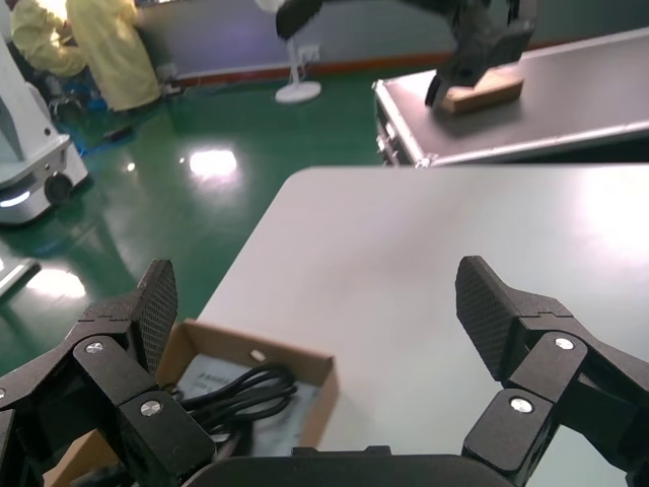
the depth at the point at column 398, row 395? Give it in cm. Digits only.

41.4

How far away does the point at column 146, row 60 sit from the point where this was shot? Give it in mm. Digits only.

3456

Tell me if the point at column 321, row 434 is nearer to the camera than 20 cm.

No

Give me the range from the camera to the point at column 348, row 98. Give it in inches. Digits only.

124.2

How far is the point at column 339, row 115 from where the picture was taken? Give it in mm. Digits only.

2969

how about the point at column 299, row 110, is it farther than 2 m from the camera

Yes

